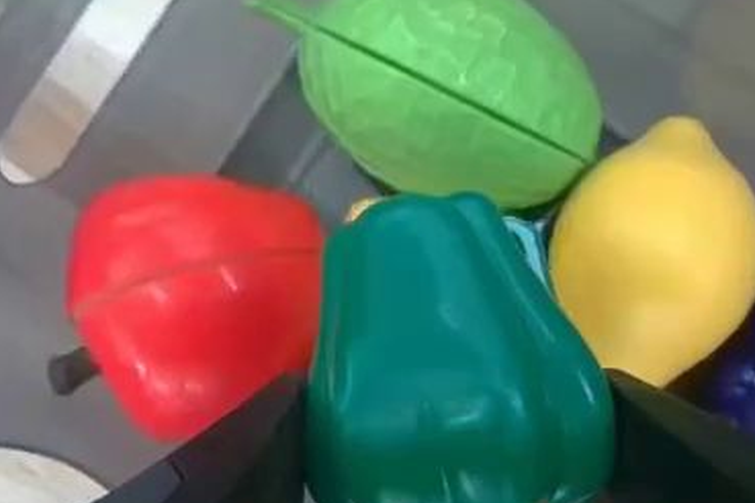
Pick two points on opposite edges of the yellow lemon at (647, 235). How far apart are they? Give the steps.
Real size ≈ 4.4 cm
Endpoints: (598, 164), (722, 342)
Size in pixels = √((722 - 598)² + (342 - 164)²) = 217 px
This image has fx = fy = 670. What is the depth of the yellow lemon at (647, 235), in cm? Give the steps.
Depth = focal length · real size / size in pixels = 670 · 4.4 / 217 = 13.6 cm
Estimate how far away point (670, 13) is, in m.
0.17
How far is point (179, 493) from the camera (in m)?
0.07
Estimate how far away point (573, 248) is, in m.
0.14
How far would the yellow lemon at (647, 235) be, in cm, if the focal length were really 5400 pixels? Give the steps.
Depth = focal length · real size / size in pixels = 5400 · 4.4 / 217 = 109.5 cm
